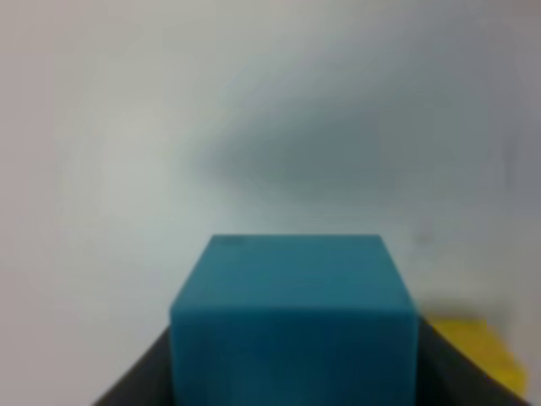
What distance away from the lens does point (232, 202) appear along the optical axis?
21.2cm

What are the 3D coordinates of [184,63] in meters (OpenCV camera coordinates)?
(-0.033, -0.053, 0.195)

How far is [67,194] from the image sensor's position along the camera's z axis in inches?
8.32

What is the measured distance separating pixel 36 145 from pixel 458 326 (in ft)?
0.56

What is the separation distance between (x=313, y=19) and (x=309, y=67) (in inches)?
0.67

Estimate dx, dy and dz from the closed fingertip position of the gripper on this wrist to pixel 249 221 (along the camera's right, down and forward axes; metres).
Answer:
(-0.012, -0.023, 0.094)

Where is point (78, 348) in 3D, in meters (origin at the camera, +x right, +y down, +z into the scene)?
(-0.086, 0.064, 0.230)

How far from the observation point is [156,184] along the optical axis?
21.0 cm

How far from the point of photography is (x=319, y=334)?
0.10 meters

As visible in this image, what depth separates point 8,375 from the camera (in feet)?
0.77

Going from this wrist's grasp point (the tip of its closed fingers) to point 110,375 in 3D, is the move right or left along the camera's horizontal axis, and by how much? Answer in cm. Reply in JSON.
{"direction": "left", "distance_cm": 3.3}

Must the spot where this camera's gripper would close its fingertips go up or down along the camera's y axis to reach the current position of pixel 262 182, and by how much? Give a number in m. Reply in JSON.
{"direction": "up", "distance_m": 0.039}

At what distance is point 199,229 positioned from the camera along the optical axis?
0.21 metres

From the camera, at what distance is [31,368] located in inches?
9.22

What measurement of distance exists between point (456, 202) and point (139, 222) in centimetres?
13.0

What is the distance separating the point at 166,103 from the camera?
0.20 meters

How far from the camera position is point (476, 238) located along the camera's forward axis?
0.21 m

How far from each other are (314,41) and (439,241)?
9.6 centimetres

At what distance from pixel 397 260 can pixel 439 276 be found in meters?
0.02

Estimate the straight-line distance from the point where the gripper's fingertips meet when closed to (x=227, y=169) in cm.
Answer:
10.0

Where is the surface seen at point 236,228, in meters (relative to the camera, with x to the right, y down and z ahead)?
(-0.015, 0.010, 0.215)

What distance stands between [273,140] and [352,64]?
0.04 metres
